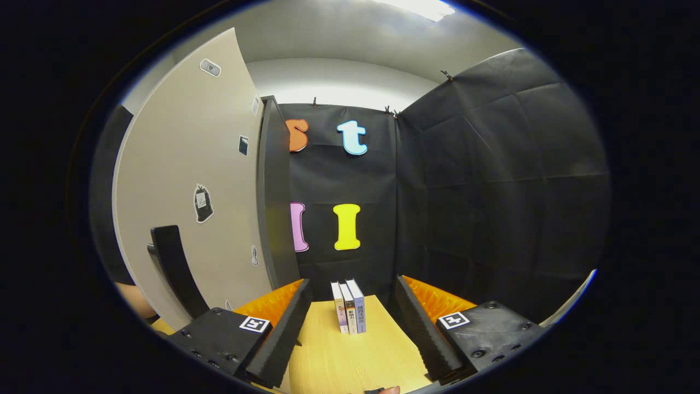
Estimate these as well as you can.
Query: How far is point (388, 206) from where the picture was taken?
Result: 105.5 centimeters
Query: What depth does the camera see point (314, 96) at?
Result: 101.1 centimeters
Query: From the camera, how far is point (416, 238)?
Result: 89.4 centimeters
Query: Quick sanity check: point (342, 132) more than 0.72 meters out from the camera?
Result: yep
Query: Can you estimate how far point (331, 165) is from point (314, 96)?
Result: 62.9 centimeters
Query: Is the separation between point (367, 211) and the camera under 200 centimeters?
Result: yep
